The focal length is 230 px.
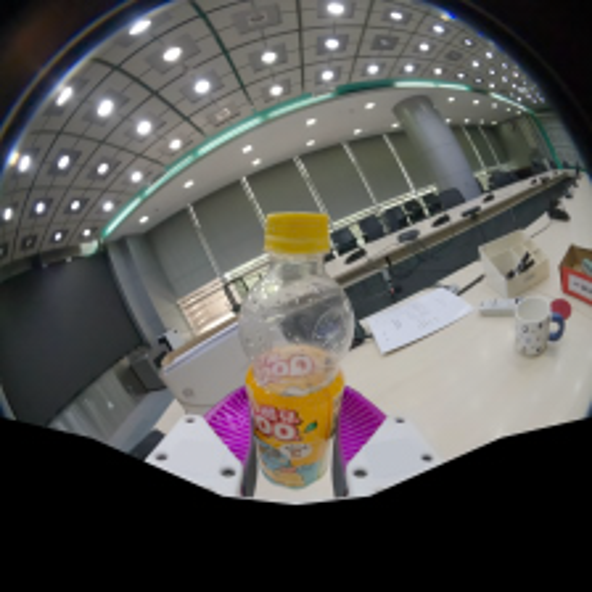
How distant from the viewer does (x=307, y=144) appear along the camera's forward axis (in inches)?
166.21

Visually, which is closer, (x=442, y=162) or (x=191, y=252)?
(x=442, y=162)

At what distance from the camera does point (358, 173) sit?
16.589 feet

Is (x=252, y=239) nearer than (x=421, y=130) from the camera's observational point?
No

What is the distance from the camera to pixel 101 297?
9.711 ft

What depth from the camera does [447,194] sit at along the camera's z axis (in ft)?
8.911

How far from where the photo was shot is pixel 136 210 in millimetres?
2995

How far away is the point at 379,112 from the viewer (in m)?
3.378

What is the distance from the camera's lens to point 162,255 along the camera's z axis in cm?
473.9

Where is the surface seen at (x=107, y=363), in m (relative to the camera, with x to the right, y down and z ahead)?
(-3.003, 1.082, 2.573)

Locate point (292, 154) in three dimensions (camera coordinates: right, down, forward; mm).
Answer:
(-98, -3197, 4560)

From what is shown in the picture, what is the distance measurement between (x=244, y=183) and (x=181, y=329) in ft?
11.648

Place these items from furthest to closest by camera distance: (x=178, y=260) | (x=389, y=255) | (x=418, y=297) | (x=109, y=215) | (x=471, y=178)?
(x=178, y=260)
(x=471, y=178)
(x=109, y=215)
(x=389, y=255)
(x=418, y=297)

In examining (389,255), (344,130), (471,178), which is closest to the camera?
(389,255)

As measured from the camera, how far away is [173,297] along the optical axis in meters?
4.677

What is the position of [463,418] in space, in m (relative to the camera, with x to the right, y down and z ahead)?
(0.264, 0.195, 0.247)

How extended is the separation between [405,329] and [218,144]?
3.540m

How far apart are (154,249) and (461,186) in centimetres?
666.7

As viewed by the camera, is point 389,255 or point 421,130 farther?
point 421,130

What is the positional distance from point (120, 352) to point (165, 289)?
6.171ft

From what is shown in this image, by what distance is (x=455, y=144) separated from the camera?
2.821 m

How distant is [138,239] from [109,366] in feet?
9.235

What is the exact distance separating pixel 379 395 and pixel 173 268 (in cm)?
542.5
